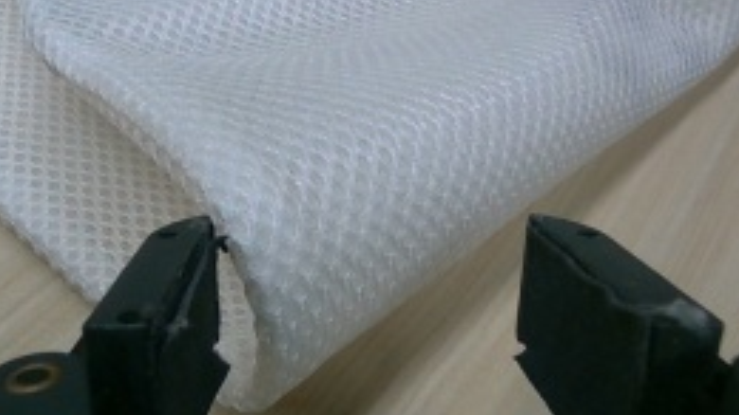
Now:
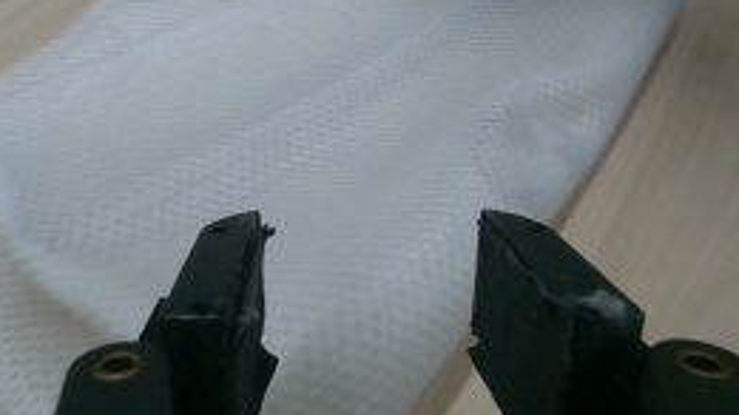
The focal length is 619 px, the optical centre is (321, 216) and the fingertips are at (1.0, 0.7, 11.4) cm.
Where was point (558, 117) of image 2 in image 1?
[679, 9]
